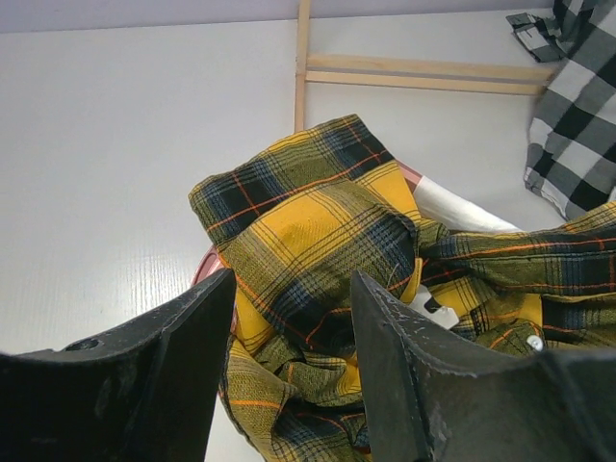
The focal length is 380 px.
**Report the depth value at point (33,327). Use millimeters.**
383 millimeters

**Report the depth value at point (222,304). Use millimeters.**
121 millimeters

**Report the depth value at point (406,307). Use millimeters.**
105 millimeters

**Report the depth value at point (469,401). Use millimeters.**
46 millimeters

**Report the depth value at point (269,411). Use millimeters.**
190 millimeters

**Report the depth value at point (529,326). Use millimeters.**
253 millimeters

